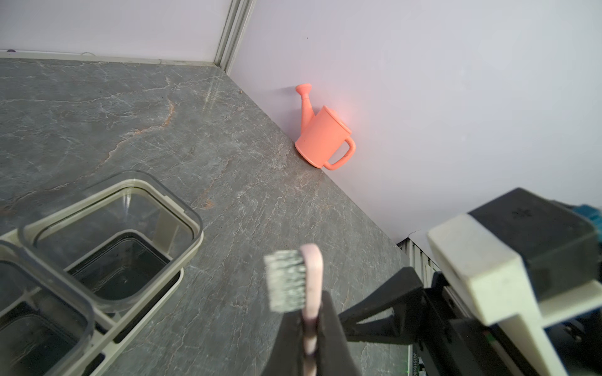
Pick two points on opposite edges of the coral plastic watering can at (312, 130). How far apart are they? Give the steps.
Real size ≈ 12.3 cm
Opposite edges: (295, 144), (336, 112)
Apparent size = √((336 - 295)² + (144 - 112)²) = 52 px
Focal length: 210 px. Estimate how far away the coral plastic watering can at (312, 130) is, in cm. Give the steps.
Depth = focal length · real size / apparent size = 210 · 12.3 / 52 = 49.7 cm
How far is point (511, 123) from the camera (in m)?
0.434
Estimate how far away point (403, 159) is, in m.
0.536
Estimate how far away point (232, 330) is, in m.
0.237
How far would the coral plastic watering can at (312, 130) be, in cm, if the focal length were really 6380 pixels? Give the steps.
Depth = focal length · real size / apparent size = 6380 · 12.3 / 52 = 1509.1 cm
